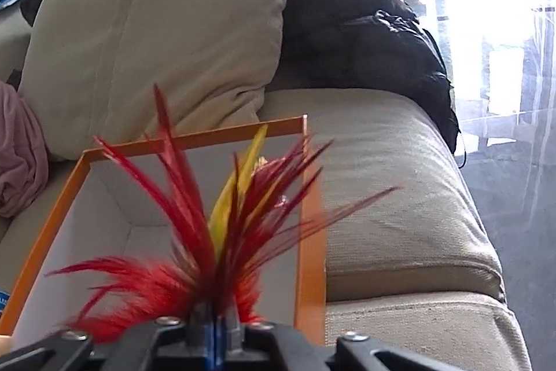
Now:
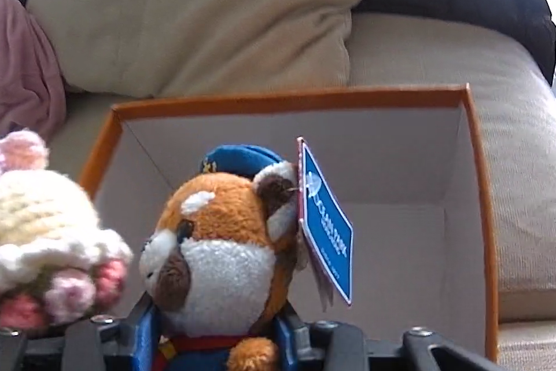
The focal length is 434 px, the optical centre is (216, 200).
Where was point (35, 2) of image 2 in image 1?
[25, 88]
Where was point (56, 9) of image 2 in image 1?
[43, 91]
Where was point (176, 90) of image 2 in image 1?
hidden
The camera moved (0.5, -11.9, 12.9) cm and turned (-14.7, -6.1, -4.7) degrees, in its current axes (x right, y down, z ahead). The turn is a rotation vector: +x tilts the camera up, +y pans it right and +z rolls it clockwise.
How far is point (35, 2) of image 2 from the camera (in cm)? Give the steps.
Match in image 1: (25, 88)
Lens distortion: too large to triangulate
Depth ≈ 47.5 cm
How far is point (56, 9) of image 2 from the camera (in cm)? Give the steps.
Match in image 1: (43, 91)
Lens distortion: too large to triangulate
Depth ≈ 45.4 cm
